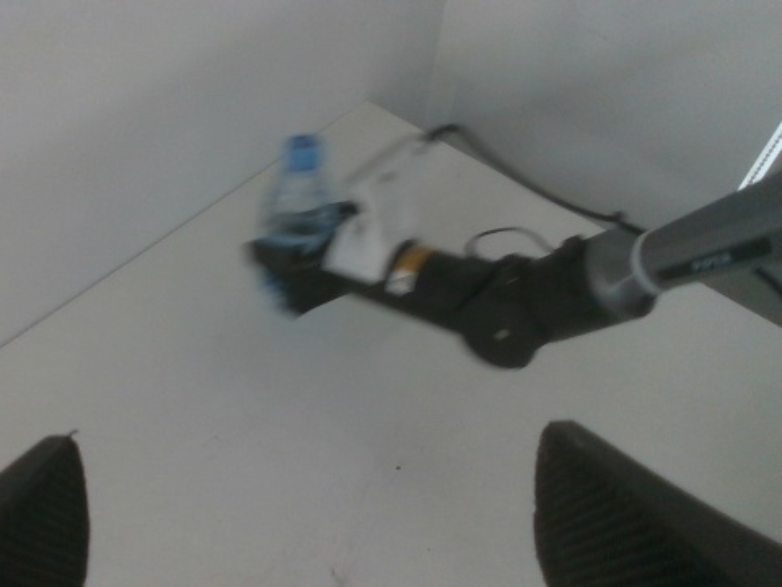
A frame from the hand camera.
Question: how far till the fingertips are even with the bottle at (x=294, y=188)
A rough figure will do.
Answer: 43 cm

